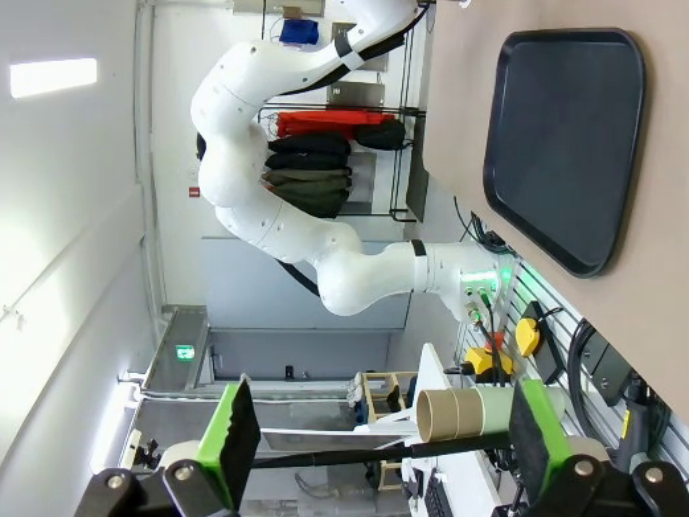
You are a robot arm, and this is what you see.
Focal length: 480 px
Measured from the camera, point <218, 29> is 383.1cm away.
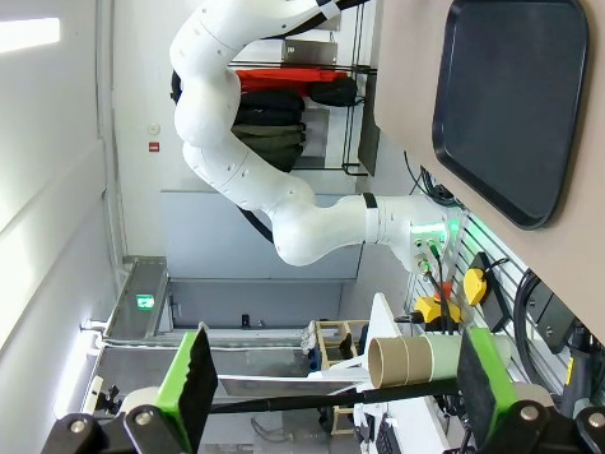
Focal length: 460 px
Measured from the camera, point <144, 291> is 520.3cm away.
